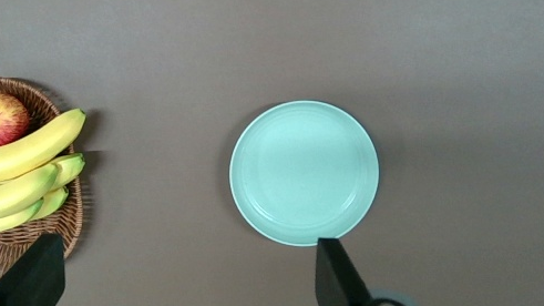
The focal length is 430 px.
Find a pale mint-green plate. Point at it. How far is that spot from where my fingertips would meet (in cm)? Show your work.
Where the fingertips would meet: at (191, 261), depth ≈ 16.4 cm
Pale mint-green plate: at (305, 169), depth ≈ 59.4 cm
Forward = object depth - fingertip depth = 59.4 - 16.4 = 43.0 cm
Right of the fingertips ≈ 13.0 cm
Down from the fingertips ≈ 3.4 cm
Straight-line distance = √(forward² + right² + down²) = √(43.0² + 13.0² + 3.4²) = 45.1 cm
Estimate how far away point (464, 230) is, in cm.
60.0
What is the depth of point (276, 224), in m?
0.59
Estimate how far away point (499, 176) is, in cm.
59.4
